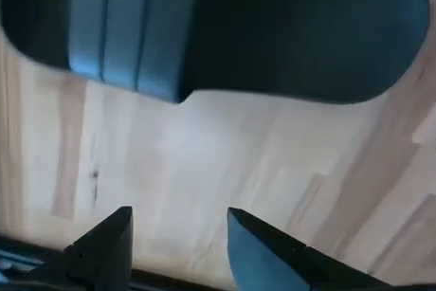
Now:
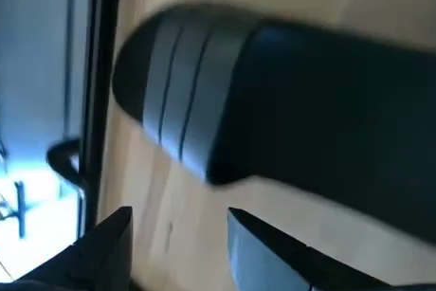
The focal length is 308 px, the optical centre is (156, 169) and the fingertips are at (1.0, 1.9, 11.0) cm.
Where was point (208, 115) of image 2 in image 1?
[171, 34]
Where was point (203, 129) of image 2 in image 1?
[167, 50]
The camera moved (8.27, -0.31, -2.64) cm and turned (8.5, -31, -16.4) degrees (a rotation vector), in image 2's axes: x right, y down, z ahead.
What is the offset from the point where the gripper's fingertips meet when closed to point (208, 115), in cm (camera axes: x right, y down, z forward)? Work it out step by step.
Match in image 1: (171, 34)
Lens distortion: small
With the camera's turn undone = (171, 34) rotated by (-8.5, 31, 16.4) degrees = (395, 100)
Disparity in x = 395 - 208 = 187 px
Pixels from centre = 395 - 156 = 239 px
Depth = (focal length × move right - pixels from centre × move ahead) / disparity = (308 × 8.27 - 239 × (-2.64)) / 187 = (2547.16 - (-630.96)) / 187 = 3178.12 / 187 = 17.0 cm
Right of the camera = (x - centre x) × depth / focal length = (208 - 156) × 17.0 / 308 = 2.9 cm
Down from the camera = (y - centre y) × depth / focal length = (115 - 169) × 17.0 / 308 = -3.0 cm
Offset = (right, down, depth) - fingertips = (2.9, -3.0, 17.0) - (1.0, 1.9, 11.0) = (1.9, -4.9, 6.0) cm
Between the fingers? no
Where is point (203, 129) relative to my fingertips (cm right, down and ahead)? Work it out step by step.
Match in image 1: (167, 50)
Lens distortion: small
With the camera's turn undone = (167, 50) rotated by (-8.5, 31, 16.4) degrees = (384, 117)
Disparity in x = 384 - 203 = 181 px
Pixels from centre = 384 - 156 = 228 px
Depth = (focal length × move right - pixels from centre × move ahead) / disparity = (308 × 8.27 - 228 × (-2.64)) / 181 = (2547.16 - (-601.92)) / 181 = 3149.08 / 181 = 17.4 cm
Right of the camera = (x - centre x) × depth / focal length = (203 - 156) × 17.4 / 308 = 2.7 cm
Down from the camera = (y - centre y) × depth / focal length = (129 - 169) × 17.4 / 308 = -2.3 cm
Offset = (right, down, depth) - fingertips = (2.7, -2.3, 17.4) - (1.0, 1.9, 11.0) = (1.7, -4.2, 6.4) cm
Between the fingers? no
